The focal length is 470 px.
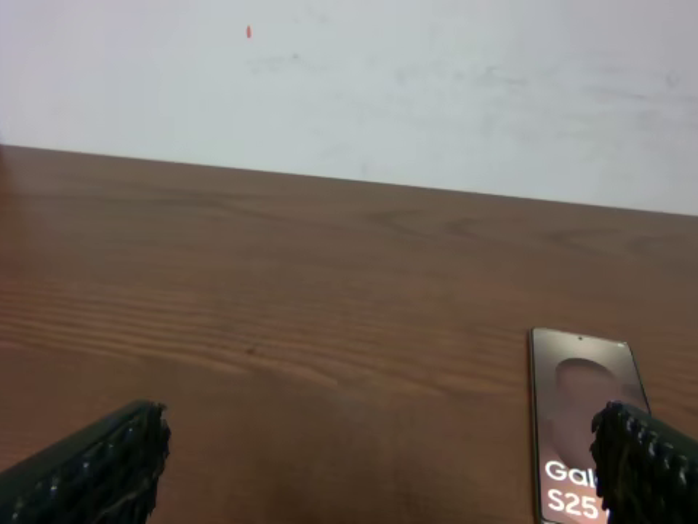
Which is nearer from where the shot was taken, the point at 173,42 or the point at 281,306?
the point at 281,306

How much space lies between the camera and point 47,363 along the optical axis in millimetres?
332

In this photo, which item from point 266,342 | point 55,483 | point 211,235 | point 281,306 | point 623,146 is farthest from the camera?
point 623,146

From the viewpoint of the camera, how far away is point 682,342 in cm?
36.7

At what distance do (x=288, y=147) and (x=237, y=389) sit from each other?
362 millimetres

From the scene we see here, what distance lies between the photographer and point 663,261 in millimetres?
479

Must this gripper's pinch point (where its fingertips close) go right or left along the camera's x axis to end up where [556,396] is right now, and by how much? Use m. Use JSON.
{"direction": "right", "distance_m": 0.137}

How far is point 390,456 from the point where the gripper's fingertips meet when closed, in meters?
0.198

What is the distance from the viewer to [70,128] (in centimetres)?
63.4

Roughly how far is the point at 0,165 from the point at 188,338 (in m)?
0.434

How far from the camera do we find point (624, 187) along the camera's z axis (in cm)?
55.9

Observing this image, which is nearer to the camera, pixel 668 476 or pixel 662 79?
pixel 668 476

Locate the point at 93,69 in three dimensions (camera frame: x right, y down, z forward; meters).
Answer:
(-0.304, -0.231, 0.587)

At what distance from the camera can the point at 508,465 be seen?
271 millimetres

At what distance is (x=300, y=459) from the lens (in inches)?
10.75

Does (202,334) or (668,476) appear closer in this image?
(668,476)

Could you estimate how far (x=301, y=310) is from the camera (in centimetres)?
38.8

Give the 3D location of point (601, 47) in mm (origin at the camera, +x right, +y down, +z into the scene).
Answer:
(271, -231, 485)

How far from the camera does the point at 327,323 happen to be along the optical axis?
376 millimetres

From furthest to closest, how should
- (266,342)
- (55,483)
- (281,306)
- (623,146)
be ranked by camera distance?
(623,146) > (281,306) > (266,342) > (55,483)

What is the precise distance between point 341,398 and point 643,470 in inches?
9.66

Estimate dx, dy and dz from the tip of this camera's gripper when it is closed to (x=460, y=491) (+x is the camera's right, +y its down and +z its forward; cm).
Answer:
(5.5, 9.4, 16.2)

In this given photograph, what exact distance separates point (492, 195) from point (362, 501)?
439 mm

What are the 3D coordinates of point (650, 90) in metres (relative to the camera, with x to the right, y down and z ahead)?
(0.337, -0.191, 0.499)

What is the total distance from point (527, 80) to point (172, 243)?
41.5 centimetres

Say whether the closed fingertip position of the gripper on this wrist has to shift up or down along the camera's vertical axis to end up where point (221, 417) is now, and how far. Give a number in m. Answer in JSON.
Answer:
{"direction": "down", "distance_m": 0.062}

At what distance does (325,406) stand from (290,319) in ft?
0.303
